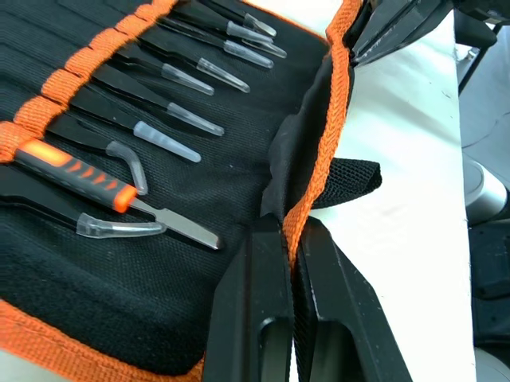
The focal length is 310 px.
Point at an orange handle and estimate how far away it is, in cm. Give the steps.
Pixel: (37, 155)
Opposite edges: (20, 147), (131, 202)
Size in pixels = sqrt((131 - 20)^2 + (202 - 147)^2) = 124 px
Physical size ≈ 4.0 cm
Depth = focal length * physical size / size in pixels = 310 * 4.0 / 124 = 10.0 cm
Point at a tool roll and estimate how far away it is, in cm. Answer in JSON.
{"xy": [115, 309], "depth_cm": 8.2}
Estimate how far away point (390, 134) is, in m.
0.18
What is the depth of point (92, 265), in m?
0.09
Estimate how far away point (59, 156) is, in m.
0.10
